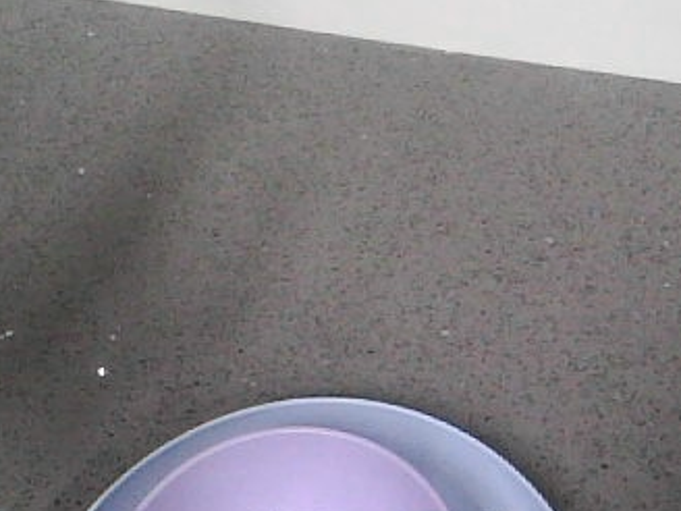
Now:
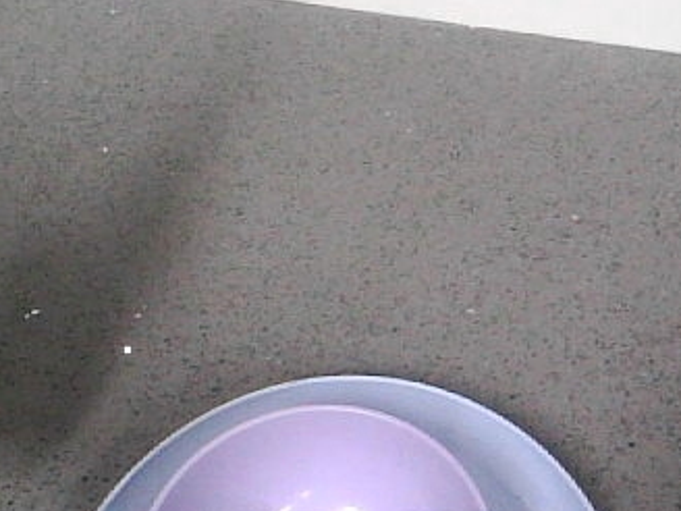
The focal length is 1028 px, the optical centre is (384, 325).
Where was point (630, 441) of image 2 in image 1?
[602, 463]
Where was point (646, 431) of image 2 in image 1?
[619, 452]
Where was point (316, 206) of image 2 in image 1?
[292, 228]
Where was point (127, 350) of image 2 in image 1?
[102, 371]
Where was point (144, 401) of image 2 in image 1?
[118, 423]
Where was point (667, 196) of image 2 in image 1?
[639, 220]
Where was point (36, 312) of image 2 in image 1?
[10, 334]
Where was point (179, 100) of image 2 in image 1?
[156, 122]
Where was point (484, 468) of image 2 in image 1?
[458, 490]
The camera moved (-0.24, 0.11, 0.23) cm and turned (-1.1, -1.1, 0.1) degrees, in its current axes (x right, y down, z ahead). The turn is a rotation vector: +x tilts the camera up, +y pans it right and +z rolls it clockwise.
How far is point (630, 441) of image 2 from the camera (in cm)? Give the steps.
Same point in image 1: (602, 463)
Lens distortion: small
Corrected for the turn = (602, 463) rotated by (1.1, 1.1, -0.1) degrees = (622, 443)
Shift in x = 622 − 630 = -8 px, too small to triangulate
Depth by eye ≈ 45.5 cm
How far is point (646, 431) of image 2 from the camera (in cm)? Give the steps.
Same point in image 1: (619, 452)
Lens distortion: small
Corrected for the turn = (619, 452) rotated by (1.1, 1.1, -0.1) degrees = (640, 432)
Shift in x = 640 − 646 = -6 px, too small to triangulate
Depth by eye ≈ 45.8 cm
